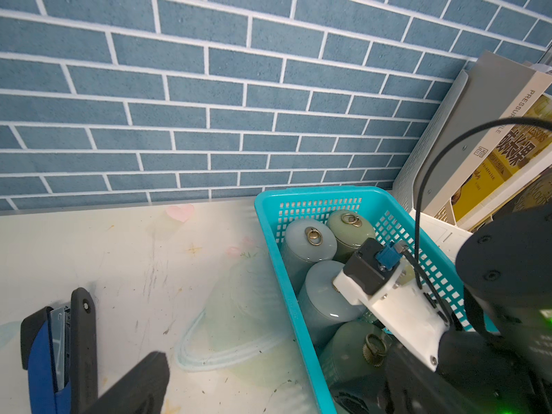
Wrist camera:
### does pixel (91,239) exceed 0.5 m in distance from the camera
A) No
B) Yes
A

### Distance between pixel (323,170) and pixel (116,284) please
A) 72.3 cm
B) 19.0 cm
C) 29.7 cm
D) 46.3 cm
D

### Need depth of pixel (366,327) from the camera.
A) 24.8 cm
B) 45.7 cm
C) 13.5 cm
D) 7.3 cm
A

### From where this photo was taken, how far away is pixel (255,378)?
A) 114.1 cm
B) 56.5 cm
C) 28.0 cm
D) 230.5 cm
C

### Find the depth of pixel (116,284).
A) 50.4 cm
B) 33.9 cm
B

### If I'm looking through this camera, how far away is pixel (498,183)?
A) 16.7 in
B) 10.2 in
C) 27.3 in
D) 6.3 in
A

